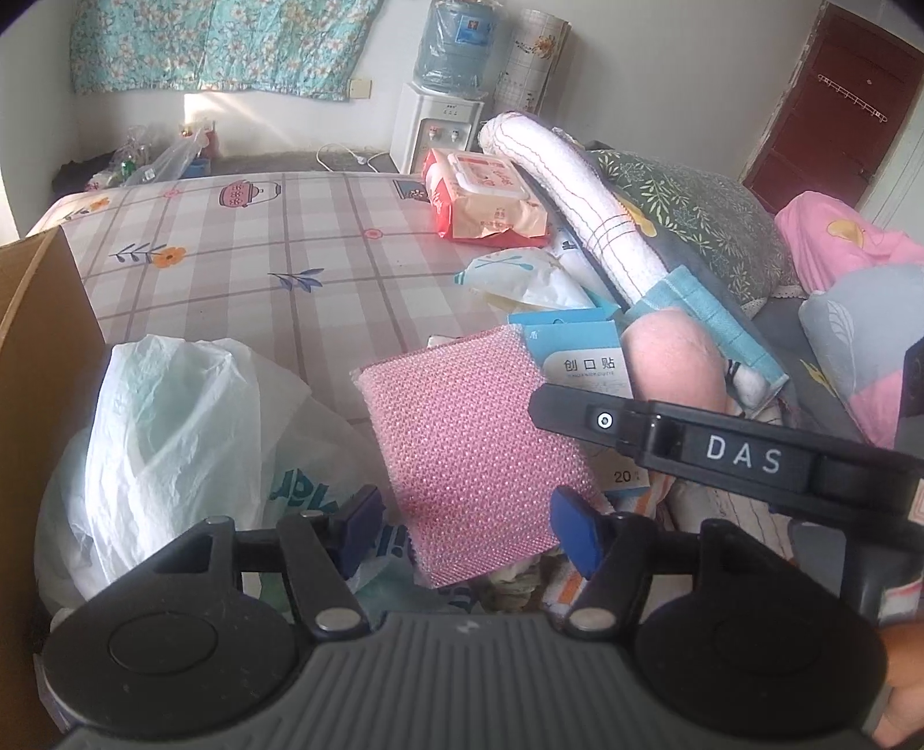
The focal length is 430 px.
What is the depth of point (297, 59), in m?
1.148
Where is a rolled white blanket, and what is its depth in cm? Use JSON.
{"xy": [578, 195], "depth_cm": 40.8}
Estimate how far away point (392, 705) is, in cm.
4.2
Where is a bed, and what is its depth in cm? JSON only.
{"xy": [260, 255], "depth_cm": 35.5}
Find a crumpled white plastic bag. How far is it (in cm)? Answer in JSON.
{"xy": [174, 428], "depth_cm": 12.8}
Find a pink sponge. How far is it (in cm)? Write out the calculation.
Position in the image: (469, 456)
Edges: (445, 344), (519, 562)
Size in pixels = √((519 - 445)² + (562 - 344)²) = 230 px
True size ≈ 9.9 cm
Depth = focal length × true size / size in pixels = 430 × 9.9 / 230 = 18.5 cm
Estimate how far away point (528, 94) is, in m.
1.384
